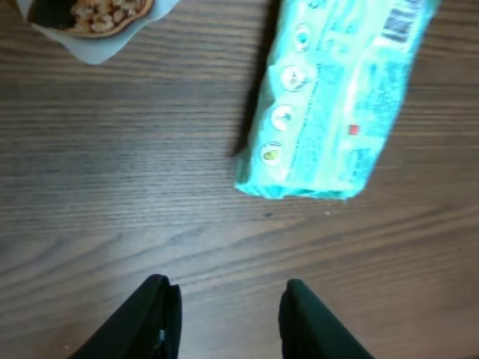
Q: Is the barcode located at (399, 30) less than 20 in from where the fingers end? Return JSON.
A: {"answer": true}
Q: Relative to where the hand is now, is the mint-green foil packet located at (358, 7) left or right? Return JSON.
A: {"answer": "right"}
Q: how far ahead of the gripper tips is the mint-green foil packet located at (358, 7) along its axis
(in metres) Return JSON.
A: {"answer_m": 0.117}
